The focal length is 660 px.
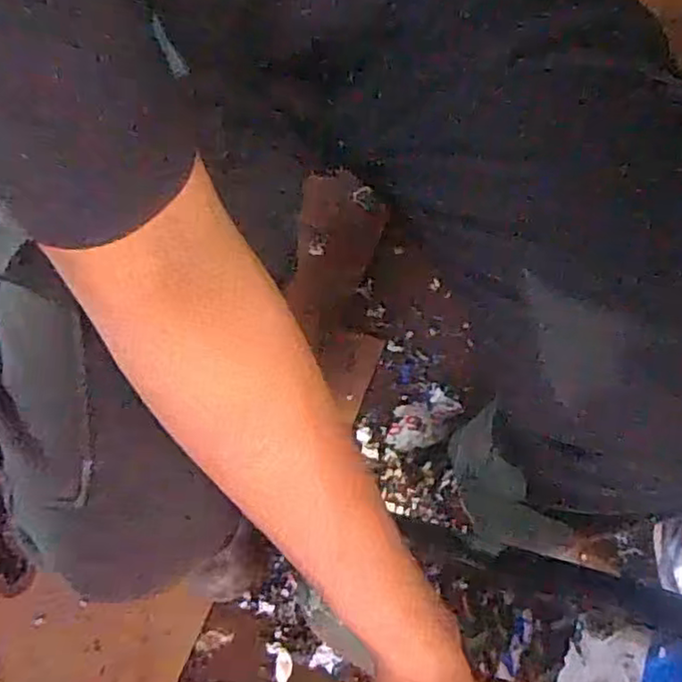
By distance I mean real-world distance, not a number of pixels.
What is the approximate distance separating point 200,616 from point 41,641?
0.198 meters

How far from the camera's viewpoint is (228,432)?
315 millimetres

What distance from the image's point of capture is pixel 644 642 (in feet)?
1.324

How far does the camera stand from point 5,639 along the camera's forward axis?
807 mm

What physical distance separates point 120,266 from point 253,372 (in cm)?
7.8

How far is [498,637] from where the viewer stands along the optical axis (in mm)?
497

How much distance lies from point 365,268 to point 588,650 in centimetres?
64.1

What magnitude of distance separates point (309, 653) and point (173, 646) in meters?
0.166

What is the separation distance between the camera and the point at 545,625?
467 millimetres

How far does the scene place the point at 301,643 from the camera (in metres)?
0.792

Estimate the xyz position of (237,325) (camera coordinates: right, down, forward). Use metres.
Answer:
(-0.050, -0.007, 0.319)

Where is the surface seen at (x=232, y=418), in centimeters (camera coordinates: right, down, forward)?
(-5.2, 3.7, 31.4)

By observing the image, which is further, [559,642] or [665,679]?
[559,642]

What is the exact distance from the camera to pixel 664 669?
38.8 centimetres

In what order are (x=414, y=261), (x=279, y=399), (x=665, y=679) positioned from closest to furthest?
(x=279, y=399) → (x=665, y=679) → (x=414, y=261)

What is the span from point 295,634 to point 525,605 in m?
0.398

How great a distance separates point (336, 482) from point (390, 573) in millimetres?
60

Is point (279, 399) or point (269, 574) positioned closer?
point (279, 399)

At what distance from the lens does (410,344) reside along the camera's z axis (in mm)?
934

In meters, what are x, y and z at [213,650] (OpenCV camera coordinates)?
(-0.156, 0.379, 0.798)

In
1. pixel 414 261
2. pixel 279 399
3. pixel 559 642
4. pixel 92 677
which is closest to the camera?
pixel 279 399

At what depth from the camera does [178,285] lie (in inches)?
11.68

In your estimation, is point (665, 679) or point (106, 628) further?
point (106, 628)
